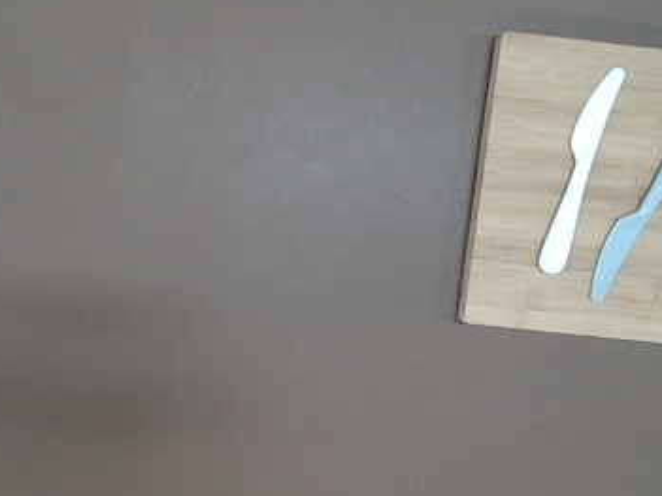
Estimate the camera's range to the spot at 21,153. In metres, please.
0.579 metres.
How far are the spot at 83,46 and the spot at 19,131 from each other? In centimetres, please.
8.6 centimetres.
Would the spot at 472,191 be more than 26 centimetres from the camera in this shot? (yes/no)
Yes.
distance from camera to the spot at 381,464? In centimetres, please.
63.5 centimetres.
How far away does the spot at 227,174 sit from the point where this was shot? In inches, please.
23.8 inches.
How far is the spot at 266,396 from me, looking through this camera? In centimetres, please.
61.8 centimetres.
